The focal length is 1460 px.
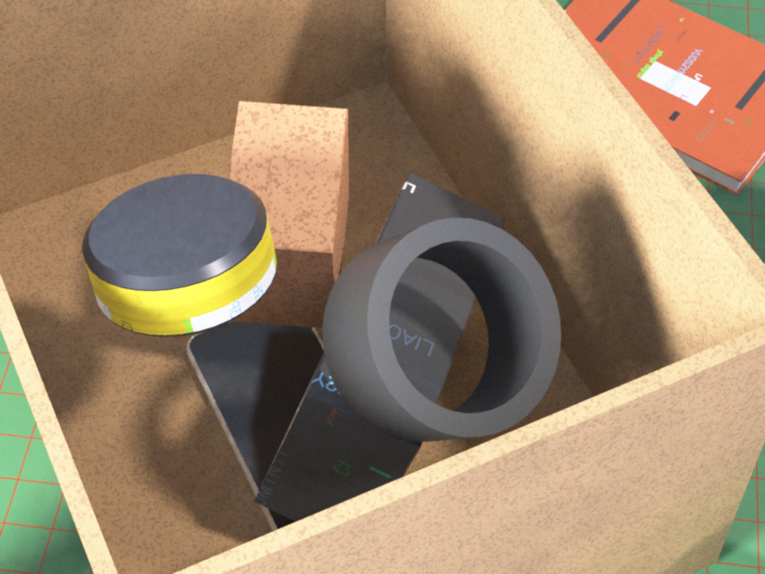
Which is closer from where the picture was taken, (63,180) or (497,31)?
(497,31)

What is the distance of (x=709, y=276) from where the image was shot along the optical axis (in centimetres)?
64.5

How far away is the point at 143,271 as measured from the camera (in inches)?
24.95

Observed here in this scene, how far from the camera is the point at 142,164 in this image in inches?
36.77

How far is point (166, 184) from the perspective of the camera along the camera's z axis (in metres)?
0.684

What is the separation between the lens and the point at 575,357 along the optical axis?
833 millimetres

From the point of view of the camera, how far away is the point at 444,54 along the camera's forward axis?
856 mm

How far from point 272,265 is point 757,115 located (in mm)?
415

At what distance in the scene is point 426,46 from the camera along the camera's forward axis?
0.880m

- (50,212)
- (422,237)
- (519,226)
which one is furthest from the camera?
(50,212)

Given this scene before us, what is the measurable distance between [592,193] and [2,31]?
13.30 inches

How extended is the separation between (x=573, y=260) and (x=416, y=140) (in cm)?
19.8

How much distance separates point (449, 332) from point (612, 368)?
113mm

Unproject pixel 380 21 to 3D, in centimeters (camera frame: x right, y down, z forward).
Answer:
(-0.1, -17.0, 93.2)

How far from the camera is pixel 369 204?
914mm

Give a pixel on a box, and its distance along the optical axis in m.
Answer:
(296, 202), 0.715 m

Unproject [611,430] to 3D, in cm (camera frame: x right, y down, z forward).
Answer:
(9.2, 5.8, 58.6)

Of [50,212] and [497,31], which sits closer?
[497,31]
